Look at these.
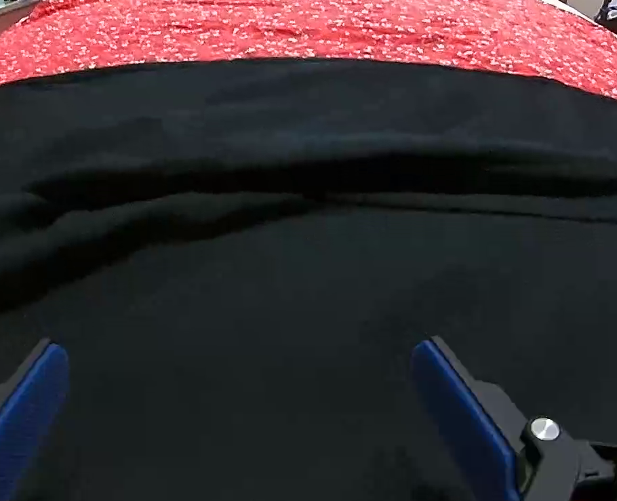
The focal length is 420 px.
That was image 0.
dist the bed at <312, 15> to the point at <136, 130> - 43.1 cm
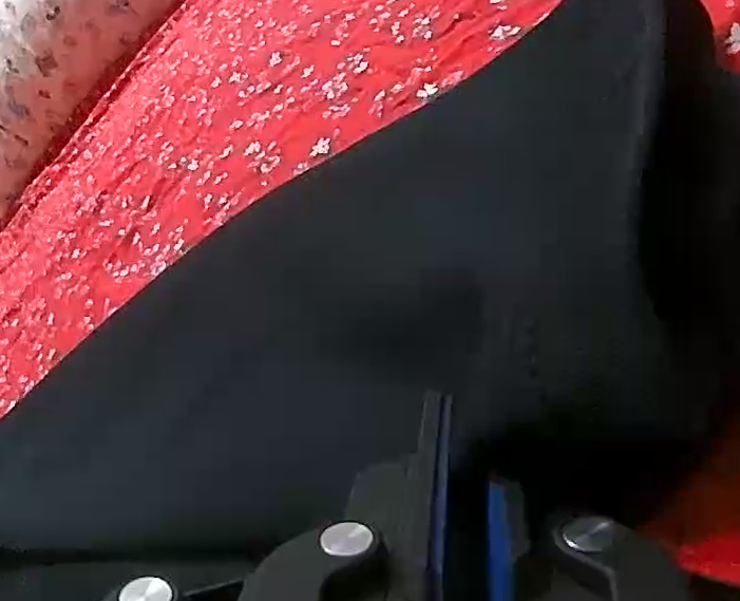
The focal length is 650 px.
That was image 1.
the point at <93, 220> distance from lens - 54.2 cm
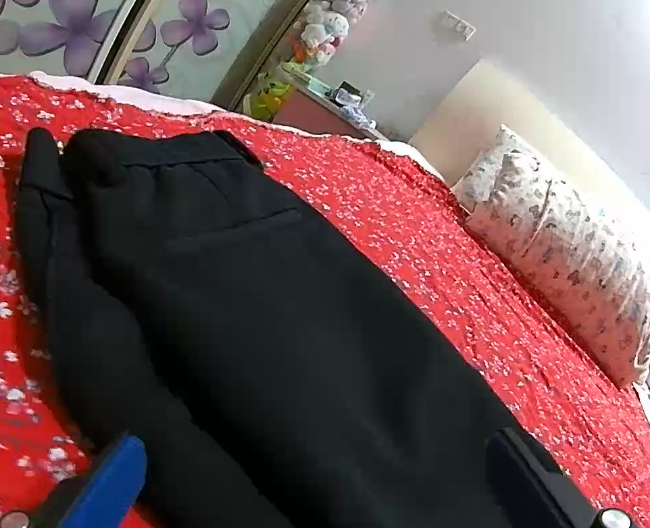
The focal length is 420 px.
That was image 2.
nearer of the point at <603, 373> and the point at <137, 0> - The point at <603, 373>
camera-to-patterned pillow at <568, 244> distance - 97.3 cm
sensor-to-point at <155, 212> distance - 19.7 cm
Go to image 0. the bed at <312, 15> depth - 54.8 cm
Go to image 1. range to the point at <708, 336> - 9.0 cm
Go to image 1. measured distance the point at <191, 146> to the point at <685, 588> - 41.7 cm
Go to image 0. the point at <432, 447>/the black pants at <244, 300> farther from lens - The black pants at <244, 300>
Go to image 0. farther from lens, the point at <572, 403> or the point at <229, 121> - The point at <229, 121>
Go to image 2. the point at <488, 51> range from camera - 164.0 cm
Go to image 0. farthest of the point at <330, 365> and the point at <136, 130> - The point at <136, 130>
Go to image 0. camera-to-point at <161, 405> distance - 13.2 cm
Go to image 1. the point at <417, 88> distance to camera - 25.0 cm
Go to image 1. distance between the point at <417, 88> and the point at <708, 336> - 18.7 cm
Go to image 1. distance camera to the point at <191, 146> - 42.5 cm
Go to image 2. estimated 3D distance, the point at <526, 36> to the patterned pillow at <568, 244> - 121.1 cm
